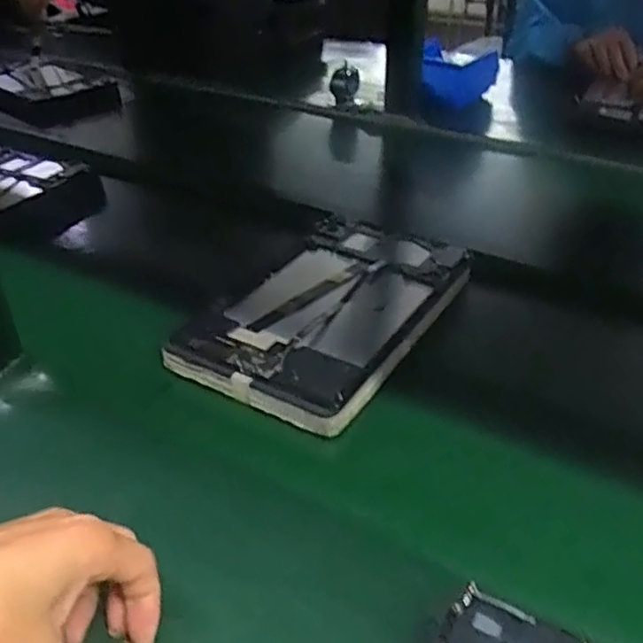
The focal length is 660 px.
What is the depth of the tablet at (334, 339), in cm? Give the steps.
Endpoints: (164, 364), (468, 253)
Actual size ≈ 27.2 cm
Size in pixels = sqrt((468 - 164)^2 + (364 - 253)^2) = 324 px
Distance = focal length * actual size / size in pixels = 660 * 27.2 / 324 = 55.4 cm
